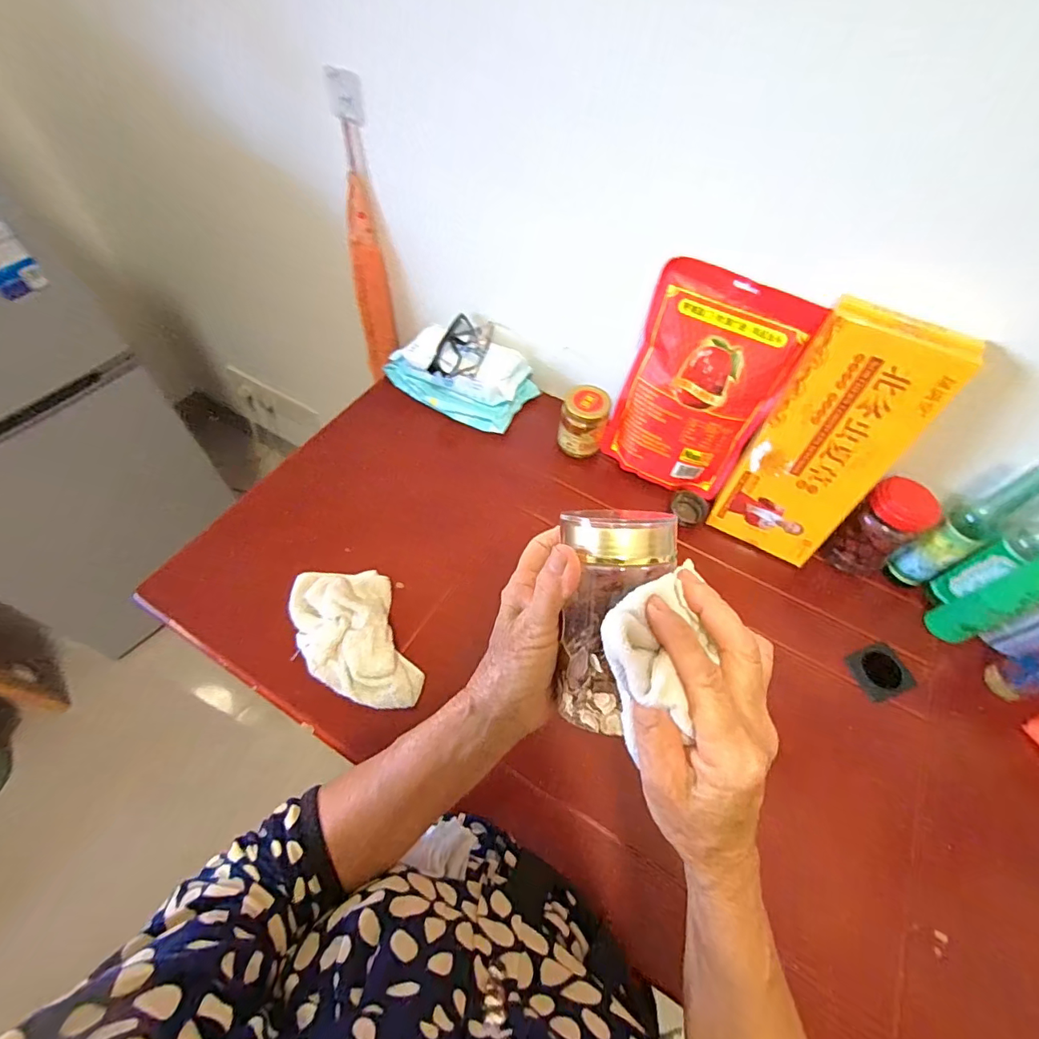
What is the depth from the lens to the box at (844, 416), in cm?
57.5
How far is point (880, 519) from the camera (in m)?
0.59
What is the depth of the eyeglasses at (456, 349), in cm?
75.8
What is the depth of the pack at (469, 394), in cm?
77.4
